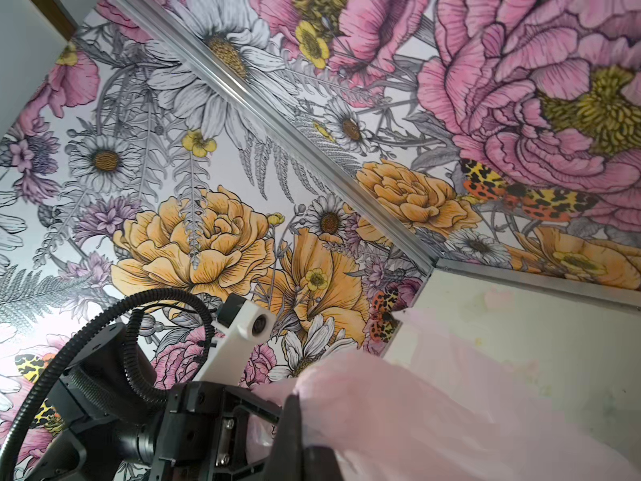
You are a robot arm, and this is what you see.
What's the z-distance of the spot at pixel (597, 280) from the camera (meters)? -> 0.467
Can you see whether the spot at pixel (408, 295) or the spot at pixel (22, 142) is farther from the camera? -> spot at pixel (408, 295)
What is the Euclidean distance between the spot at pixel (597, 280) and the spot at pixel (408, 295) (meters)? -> 0.406
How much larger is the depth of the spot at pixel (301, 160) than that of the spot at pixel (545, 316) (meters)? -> 0.192
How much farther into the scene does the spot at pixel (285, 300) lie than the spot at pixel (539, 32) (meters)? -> 0.440
